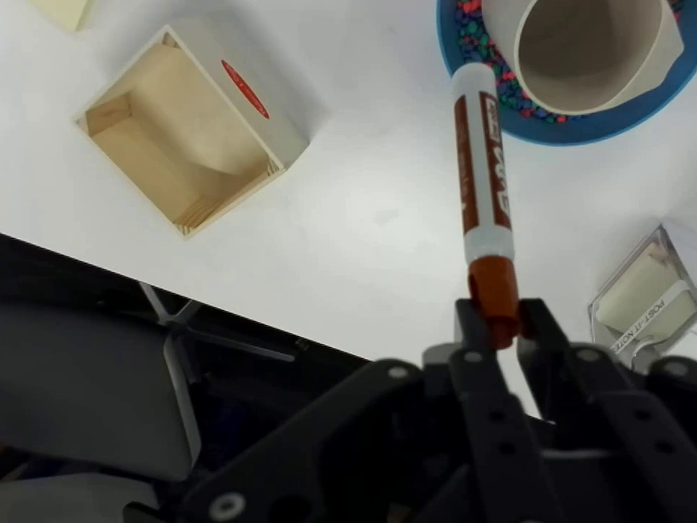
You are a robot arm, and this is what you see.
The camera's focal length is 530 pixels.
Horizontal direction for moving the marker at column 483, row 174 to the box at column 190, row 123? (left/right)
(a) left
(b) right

a

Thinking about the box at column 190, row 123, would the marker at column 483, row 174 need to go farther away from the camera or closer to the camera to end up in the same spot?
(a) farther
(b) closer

a

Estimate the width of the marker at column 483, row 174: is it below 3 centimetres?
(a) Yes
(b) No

a

